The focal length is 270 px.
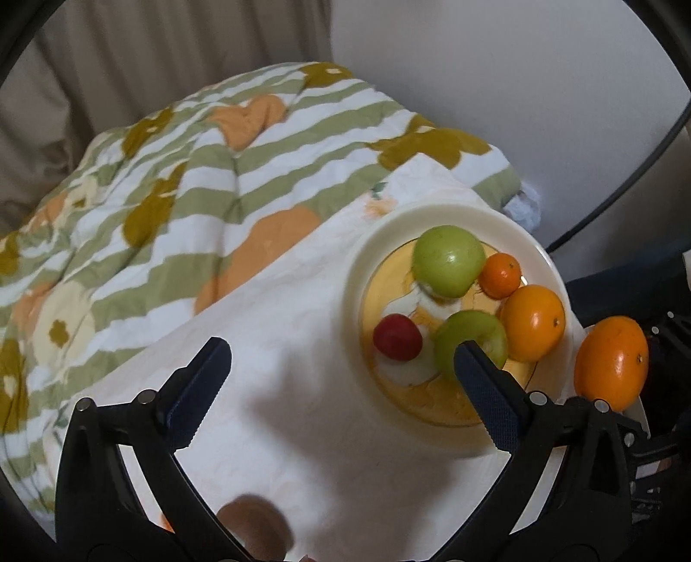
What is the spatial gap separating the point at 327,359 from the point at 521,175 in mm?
721

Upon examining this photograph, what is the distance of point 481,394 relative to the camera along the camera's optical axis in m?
0.081

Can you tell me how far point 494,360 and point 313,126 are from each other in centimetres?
63.6

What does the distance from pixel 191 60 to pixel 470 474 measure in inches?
53.06

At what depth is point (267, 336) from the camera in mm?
194

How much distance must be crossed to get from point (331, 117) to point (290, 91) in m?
0.197

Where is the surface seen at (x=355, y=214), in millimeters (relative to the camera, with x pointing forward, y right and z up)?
(257, 11, 49)

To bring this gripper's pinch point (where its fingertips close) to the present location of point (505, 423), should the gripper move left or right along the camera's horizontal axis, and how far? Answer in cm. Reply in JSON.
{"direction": "right", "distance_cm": 5.1}

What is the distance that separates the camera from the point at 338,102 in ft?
2.076

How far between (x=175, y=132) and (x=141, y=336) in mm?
621

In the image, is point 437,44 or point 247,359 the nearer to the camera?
point 247,359

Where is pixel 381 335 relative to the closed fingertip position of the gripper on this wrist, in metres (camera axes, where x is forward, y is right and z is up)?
(0.037, 0.025, -0.011)

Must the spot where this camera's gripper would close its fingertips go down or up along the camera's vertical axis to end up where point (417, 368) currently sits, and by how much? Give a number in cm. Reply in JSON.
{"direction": "down", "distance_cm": 4.0}

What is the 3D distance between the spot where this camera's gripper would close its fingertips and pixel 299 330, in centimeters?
7.6

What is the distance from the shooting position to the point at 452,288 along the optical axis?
0.170 meters

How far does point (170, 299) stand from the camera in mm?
333

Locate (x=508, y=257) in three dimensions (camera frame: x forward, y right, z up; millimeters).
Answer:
(184, 132, 6)

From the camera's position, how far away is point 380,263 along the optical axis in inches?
8.35

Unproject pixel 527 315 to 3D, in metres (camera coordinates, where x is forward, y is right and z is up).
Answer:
(0.148, 0.126, -0.035)

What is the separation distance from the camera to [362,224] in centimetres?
25.1

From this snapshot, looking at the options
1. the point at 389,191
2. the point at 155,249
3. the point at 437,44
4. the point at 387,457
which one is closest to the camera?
the point at 387,457

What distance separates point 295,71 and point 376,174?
0.639 meters

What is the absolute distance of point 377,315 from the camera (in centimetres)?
19.6

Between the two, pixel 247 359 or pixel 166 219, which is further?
pixel 166 219

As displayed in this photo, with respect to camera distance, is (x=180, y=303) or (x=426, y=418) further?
(x=180, y=303)

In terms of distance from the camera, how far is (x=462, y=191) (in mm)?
248

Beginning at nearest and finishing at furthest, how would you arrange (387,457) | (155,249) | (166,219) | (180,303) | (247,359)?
(387,457)
(247,359)
(180,303)
(155,249)
(166,219)
